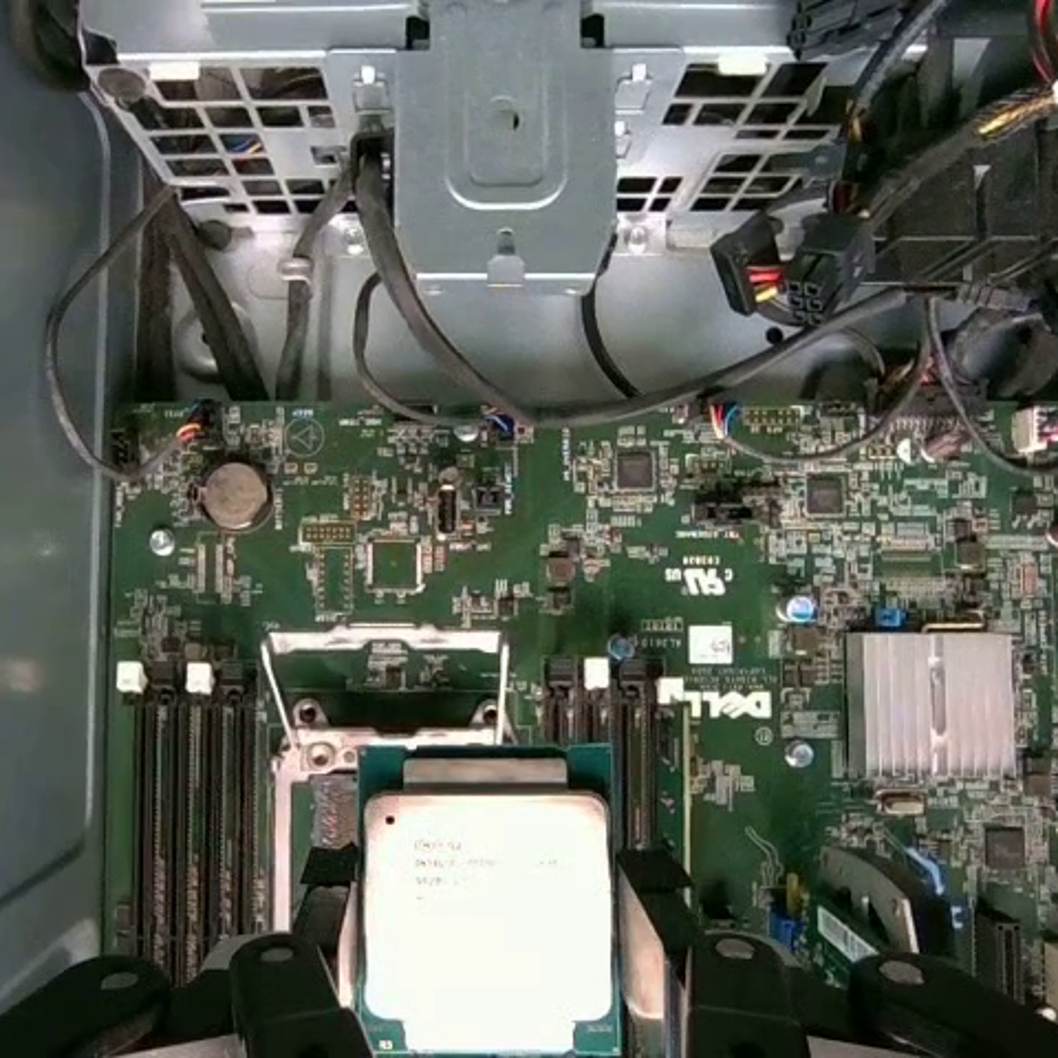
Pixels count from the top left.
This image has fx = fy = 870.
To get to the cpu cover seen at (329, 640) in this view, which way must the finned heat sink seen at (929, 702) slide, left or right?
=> left
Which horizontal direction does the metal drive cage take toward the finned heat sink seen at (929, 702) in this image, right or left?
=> right
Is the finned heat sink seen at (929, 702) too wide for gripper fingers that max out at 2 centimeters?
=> Yep
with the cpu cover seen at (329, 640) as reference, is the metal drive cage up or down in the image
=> up
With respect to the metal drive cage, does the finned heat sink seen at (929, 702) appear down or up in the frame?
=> down
